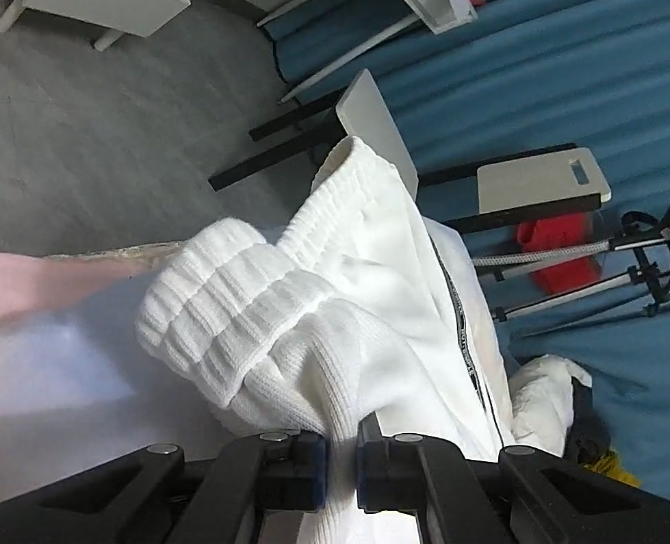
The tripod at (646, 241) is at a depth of 1.30 m.
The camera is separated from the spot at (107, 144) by 1.09 m.
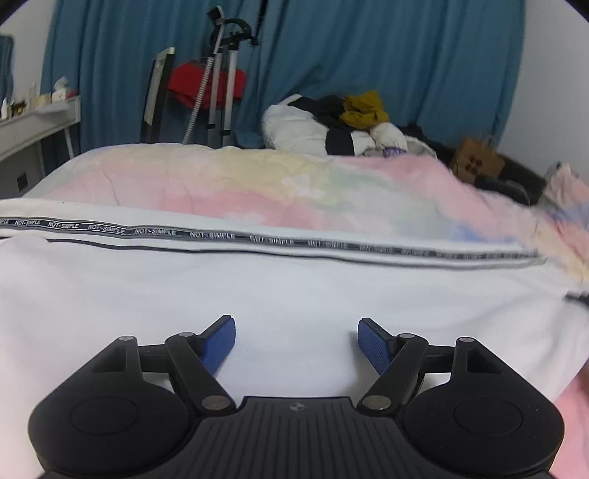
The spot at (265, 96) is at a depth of 1.33 m.
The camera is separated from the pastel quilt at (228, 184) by 0.40 m.
